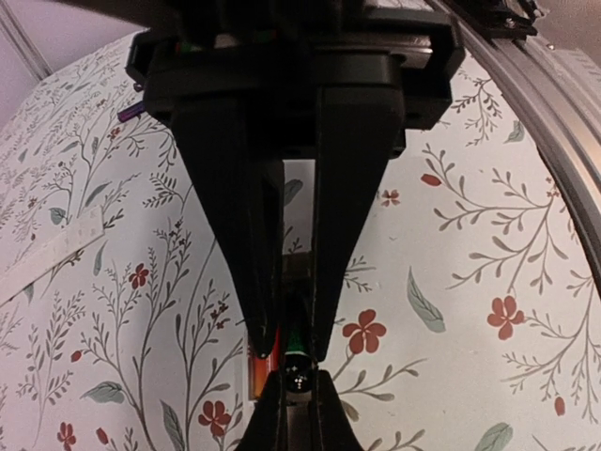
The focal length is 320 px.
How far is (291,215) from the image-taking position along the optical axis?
164 millimetres

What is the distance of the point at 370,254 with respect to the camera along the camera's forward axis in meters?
0.144

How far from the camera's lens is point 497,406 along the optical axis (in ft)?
0.313

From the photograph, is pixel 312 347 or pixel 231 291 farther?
pixel 231 291

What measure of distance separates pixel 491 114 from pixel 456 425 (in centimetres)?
18.3

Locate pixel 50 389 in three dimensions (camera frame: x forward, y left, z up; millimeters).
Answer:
(131, 145, -99)

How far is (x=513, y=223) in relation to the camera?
0.136m

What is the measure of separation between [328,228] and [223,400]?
93 millimetres

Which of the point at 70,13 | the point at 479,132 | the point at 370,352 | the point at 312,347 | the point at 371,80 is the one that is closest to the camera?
the point at 371,80

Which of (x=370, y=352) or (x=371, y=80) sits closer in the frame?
(x=371, y=80)

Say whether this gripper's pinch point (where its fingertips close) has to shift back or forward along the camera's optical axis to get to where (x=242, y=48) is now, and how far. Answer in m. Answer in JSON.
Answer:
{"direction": "back", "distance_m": 0.020}

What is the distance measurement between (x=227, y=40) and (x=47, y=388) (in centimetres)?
20.4

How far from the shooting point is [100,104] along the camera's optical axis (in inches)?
11.73

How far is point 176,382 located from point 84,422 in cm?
6.5

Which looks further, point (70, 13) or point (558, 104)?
point (70, 13)

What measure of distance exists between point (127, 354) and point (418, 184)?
6.88 inches

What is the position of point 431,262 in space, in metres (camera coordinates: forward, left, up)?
(0.135, -0.060, -0.019)

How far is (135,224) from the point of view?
0.602ft

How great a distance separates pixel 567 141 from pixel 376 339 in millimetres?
180

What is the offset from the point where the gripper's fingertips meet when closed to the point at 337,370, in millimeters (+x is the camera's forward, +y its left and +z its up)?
(25, -16, -8)

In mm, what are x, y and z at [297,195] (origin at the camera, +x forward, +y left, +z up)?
(170, 0, 14)

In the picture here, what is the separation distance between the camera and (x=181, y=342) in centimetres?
13.7

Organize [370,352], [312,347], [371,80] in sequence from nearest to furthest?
[371,80] < [312,347] < [370,352]

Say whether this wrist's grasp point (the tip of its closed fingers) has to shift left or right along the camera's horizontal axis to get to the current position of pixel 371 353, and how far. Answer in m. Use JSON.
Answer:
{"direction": "right", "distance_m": 0.029}

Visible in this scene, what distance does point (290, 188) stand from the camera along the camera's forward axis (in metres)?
0.174

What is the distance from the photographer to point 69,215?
205 millimetres

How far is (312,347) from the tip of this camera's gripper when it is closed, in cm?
1.3
